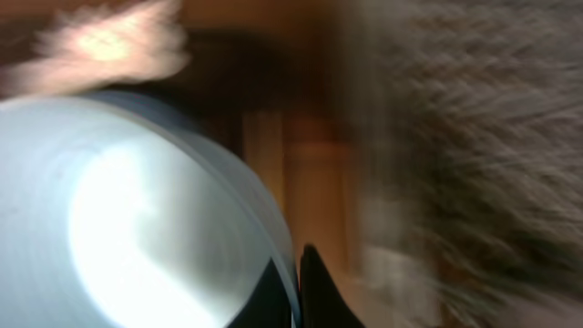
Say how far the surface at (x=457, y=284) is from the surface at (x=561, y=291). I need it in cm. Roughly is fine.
10 cm.
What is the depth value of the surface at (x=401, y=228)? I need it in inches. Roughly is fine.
12 in.
